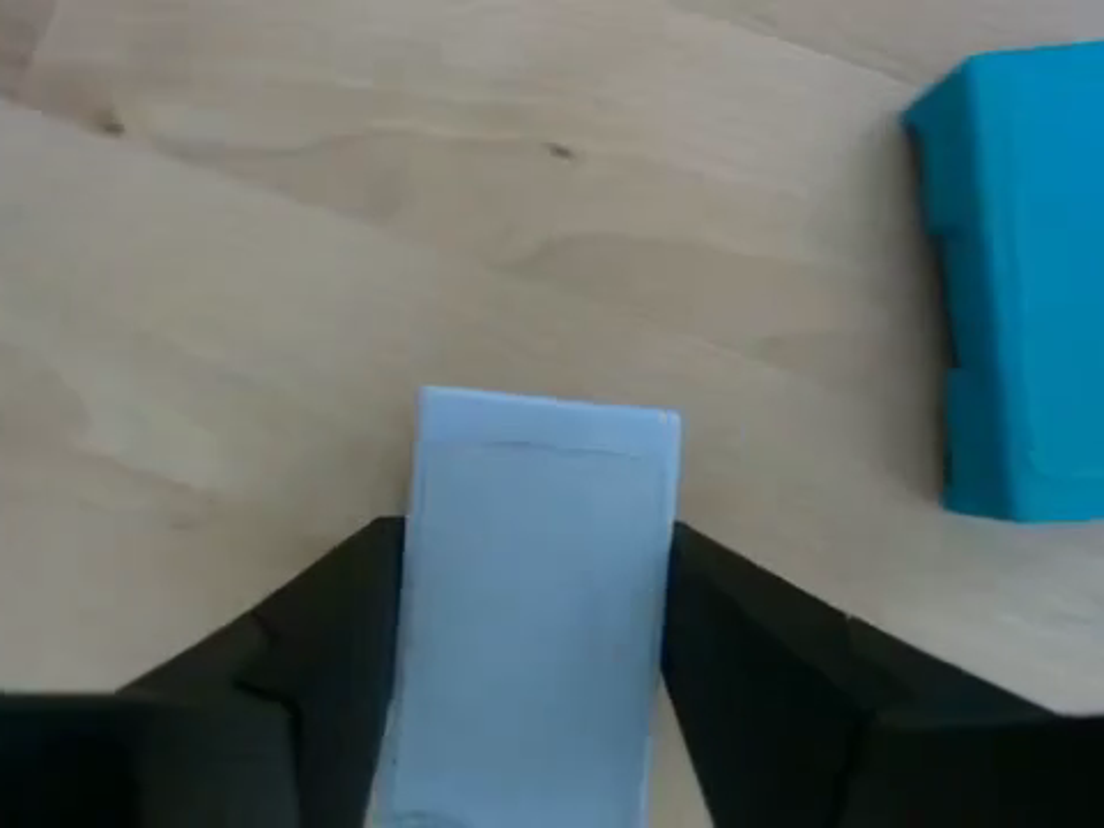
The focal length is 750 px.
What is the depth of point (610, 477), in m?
0.096
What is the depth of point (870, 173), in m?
0.109
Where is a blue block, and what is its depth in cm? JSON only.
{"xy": [1047, 127], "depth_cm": 9.1}
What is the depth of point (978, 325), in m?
0.097
